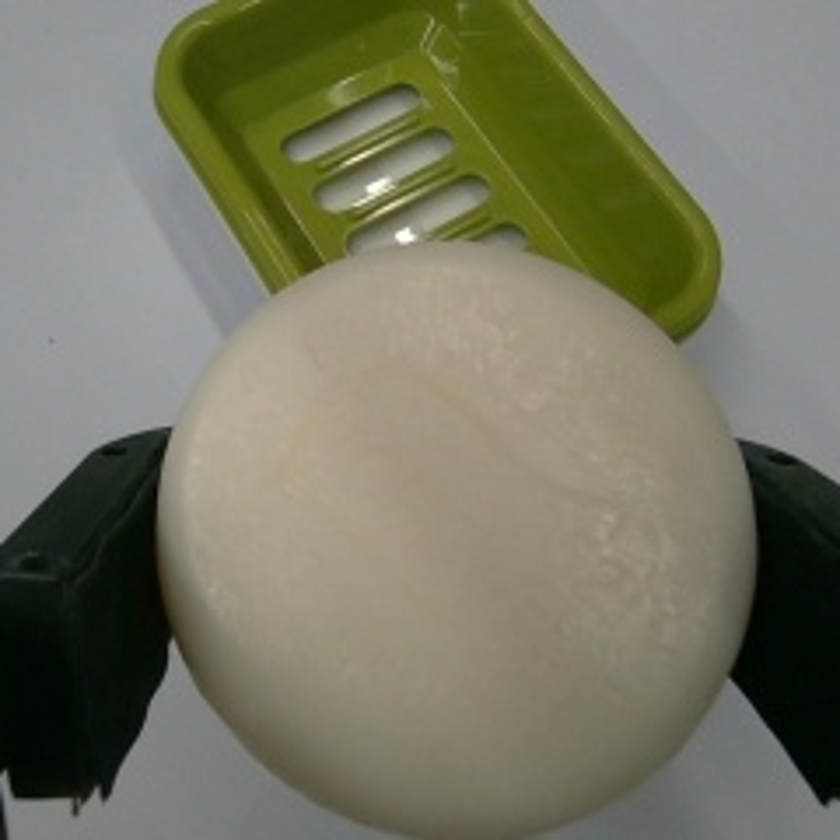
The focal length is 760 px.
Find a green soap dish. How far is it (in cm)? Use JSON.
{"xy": [383, 120], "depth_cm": 20.6}
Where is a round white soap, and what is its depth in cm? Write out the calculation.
Position in the image: (460, 551)
Edges: (159, 540), (754, 540)
Apparent span = 754 − 159 = 595 px
Physical span ≈ 5.9 cm
Distance = focal length × physical span ÷ apparent span = 760 × 5.9 ÷ 595 = 7.5 cm
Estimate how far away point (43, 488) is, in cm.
18.6
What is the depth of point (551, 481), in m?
0.07
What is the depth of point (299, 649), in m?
0.07
